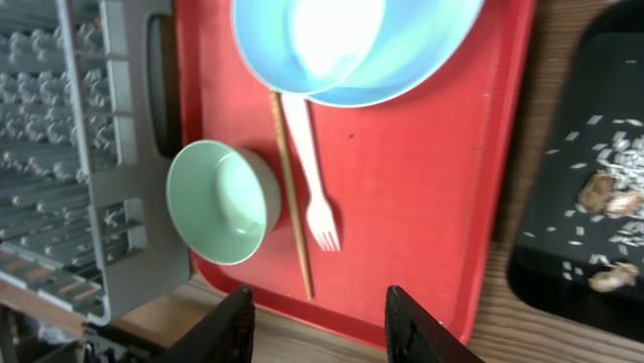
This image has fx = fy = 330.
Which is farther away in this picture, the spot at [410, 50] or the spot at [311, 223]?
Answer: That's the spot at [311, 223].
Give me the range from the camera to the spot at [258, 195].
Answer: Estimated at 34 cm.
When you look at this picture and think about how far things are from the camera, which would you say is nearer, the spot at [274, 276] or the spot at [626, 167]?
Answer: Should be the spot at [626, 167].
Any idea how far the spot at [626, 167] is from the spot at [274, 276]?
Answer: Around 31 cm, point to point.
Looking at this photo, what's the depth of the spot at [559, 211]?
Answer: 23 cm or so.
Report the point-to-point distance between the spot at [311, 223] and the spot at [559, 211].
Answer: Estimated: 20 cm.
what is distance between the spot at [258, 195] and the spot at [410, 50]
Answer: Somewhere around 20 cm.
